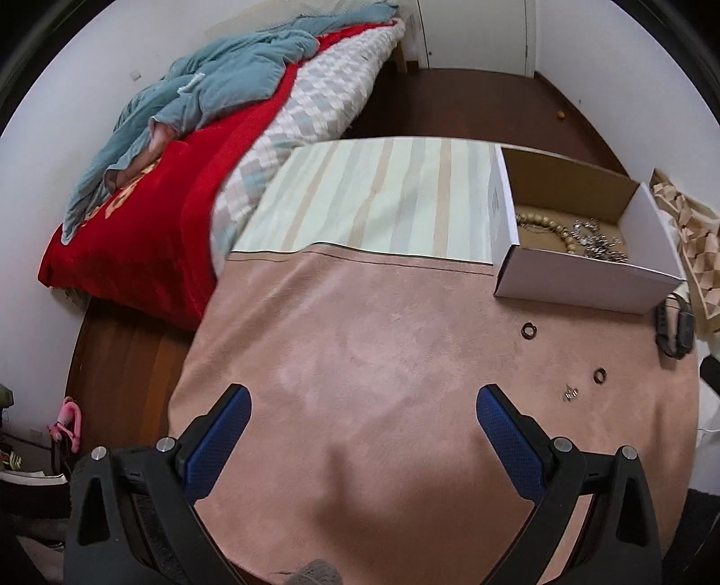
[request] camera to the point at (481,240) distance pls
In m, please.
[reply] 0.238 m
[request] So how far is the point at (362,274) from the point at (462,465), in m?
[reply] 0.178 m
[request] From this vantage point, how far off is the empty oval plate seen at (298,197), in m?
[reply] I can't find the empty oval plate in this picture.
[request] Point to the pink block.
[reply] I can't tell, because I don't see any pink block.
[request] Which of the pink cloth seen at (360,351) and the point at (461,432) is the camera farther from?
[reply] the pink cloth seen at (360,351)
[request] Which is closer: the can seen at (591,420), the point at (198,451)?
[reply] I don't see a can.
